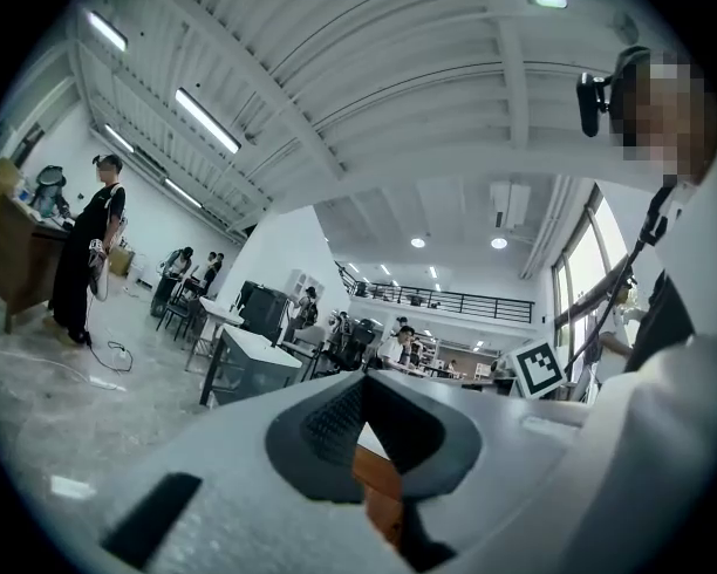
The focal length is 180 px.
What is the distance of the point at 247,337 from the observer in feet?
4.278

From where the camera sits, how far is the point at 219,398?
1.125m

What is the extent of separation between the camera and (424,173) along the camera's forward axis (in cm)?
149.5

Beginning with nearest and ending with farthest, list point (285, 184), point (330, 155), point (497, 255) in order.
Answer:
point (330, 155) → point (285, 184) → point (497, 255)

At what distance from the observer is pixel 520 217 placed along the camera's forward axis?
3870mm

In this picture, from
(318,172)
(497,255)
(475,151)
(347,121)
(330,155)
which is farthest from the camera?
(497,255)

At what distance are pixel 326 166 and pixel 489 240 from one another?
6.647 m

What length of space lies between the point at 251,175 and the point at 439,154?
9.970 ft

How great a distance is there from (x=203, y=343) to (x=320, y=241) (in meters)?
3.838

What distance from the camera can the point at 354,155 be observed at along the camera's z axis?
179.6 cm

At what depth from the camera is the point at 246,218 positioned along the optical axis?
378.8 centimetres

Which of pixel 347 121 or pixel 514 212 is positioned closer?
pixel 347 121

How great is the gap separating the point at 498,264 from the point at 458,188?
3.600 metres

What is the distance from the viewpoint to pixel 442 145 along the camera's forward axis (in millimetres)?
1333

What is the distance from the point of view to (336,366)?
283.6cm

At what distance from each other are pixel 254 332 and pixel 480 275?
7713 millimetres

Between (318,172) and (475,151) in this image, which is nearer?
(475,151)

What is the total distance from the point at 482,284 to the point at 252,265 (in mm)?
7674

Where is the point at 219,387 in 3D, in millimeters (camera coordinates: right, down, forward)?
(-1288, 929, 1270)

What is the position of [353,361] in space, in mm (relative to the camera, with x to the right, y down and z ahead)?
(-84, 1163, 2633)

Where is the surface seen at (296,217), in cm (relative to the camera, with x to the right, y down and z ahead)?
(-155.3, -175.5, 415.2)

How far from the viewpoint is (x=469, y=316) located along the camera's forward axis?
19.111ft
